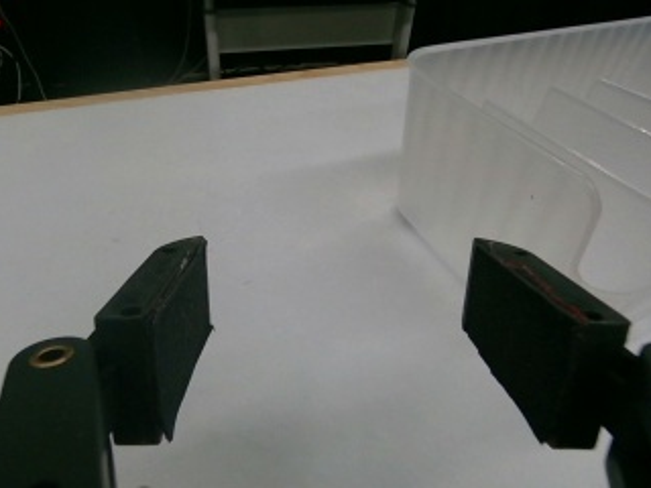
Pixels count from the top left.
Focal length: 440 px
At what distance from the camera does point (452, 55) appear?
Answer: approx. 24.0 centimetres
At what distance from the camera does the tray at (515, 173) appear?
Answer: approx. 17.8 centimetres
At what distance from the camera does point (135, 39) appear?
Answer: approx. 137.8 centimetres
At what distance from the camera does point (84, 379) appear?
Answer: approx. 5.9 centimetres
